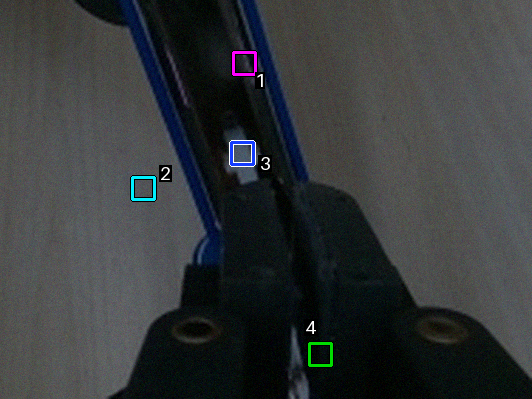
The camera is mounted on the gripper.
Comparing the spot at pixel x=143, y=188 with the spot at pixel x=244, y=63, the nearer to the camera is the spot at pixel x=244, y=63.
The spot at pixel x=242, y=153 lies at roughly 10.8 cm from the camera.
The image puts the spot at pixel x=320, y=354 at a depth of 7.7 cm.
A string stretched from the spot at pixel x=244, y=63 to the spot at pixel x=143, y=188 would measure 9.8 cm.
